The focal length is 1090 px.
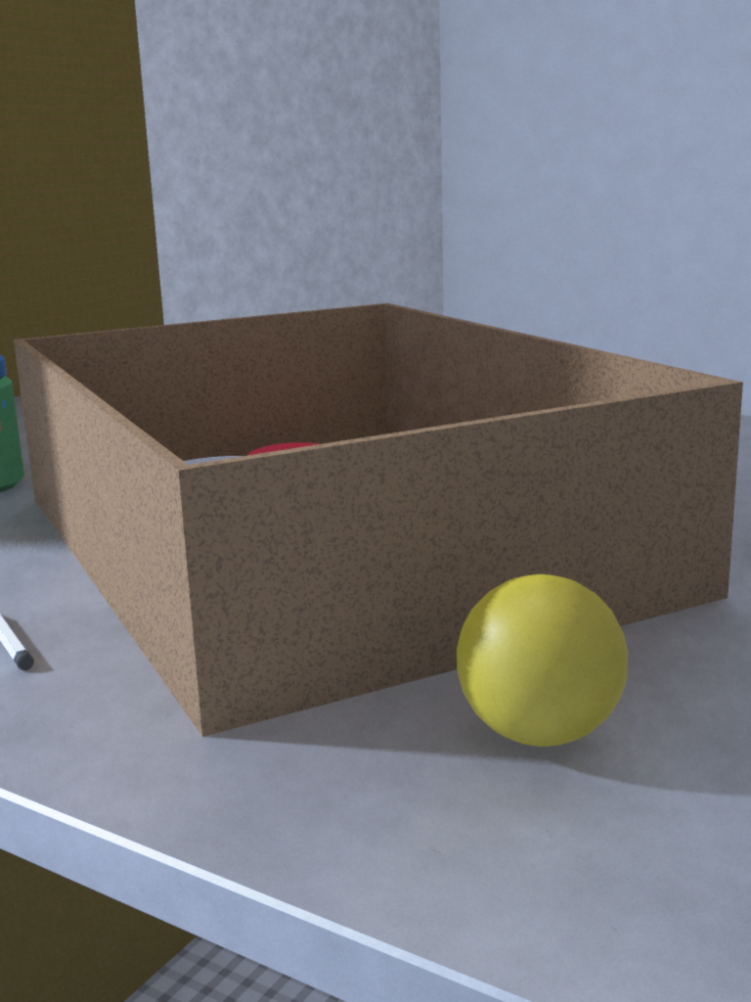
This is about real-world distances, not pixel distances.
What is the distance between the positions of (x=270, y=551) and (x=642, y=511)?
202 millimetres

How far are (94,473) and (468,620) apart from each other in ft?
0.81

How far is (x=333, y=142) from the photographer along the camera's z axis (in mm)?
4768

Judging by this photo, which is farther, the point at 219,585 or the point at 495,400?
the point at 495,400

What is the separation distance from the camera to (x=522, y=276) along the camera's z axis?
498.1 cm

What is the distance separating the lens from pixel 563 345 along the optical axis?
26.98 inches

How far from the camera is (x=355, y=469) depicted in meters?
0.47

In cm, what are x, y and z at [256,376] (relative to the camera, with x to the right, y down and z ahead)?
(-9.4, -9.9, 86.3)

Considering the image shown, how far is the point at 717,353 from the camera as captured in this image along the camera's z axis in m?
4.31

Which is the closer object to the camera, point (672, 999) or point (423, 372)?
point (672, 999)

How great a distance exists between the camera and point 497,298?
512.9 cm

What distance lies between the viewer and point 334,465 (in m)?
0.47

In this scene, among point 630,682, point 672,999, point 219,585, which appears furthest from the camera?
point 630,682

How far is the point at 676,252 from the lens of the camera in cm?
435.1

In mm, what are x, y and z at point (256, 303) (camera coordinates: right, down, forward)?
(-509, -844, 4678)

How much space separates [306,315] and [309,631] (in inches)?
17.22

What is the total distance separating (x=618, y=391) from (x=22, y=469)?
0.47 meters
